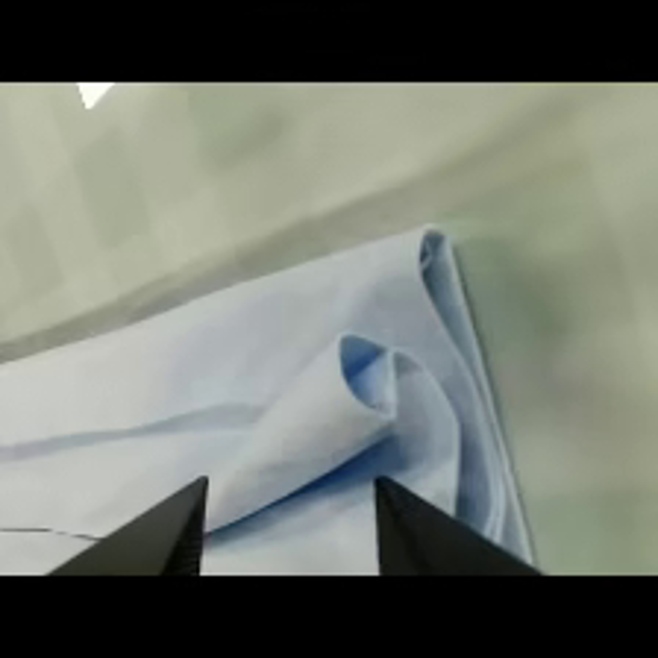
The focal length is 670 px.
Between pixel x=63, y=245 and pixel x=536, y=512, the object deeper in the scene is pixel x=63, y=245.
